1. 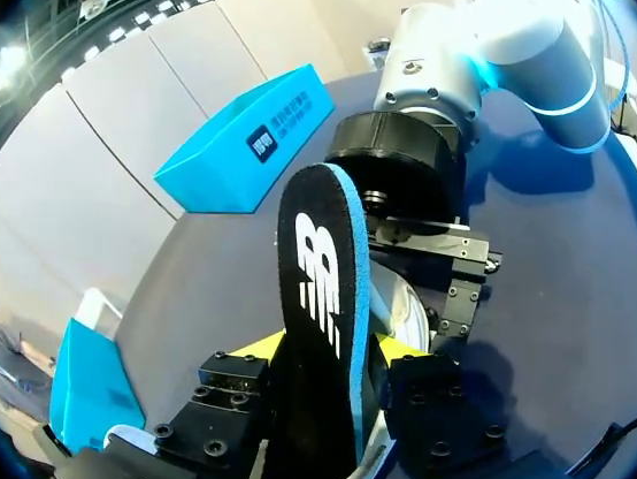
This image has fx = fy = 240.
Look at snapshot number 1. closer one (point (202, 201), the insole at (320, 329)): The insole at (320, 329)
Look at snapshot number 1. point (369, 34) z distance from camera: 1.602 m
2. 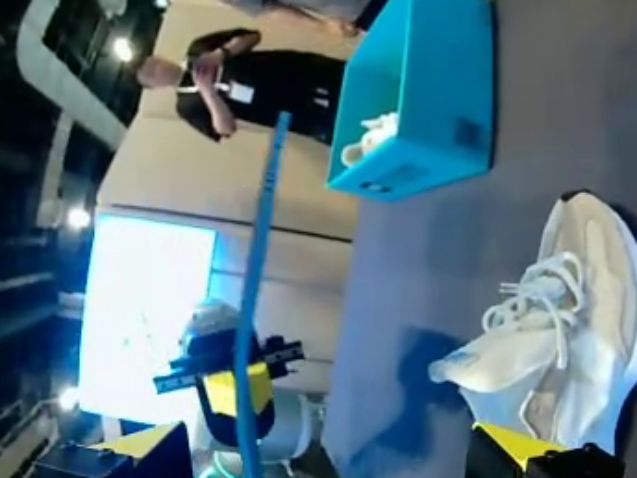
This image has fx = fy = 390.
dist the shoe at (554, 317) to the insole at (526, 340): 0.026 m
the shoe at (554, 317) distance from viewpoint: 0.221 m
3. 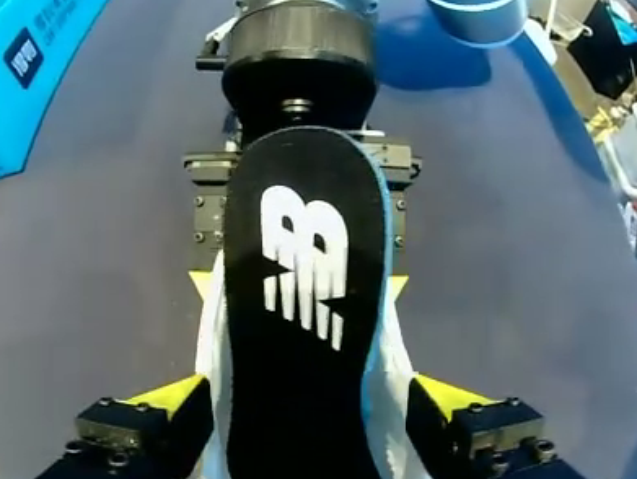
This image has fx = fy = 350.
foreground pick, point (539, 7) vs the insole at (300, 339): The insole at (300, 339)
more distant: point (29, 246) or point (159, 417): Point (29, 246)
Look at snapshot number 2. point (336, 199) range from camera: 2.144 m
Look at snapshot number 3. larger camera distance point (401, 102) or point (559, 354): Point (401, 102)
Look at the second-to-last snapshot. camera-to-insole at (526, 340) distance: 0.220 m
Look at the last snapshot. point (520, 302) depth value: 0.234 m
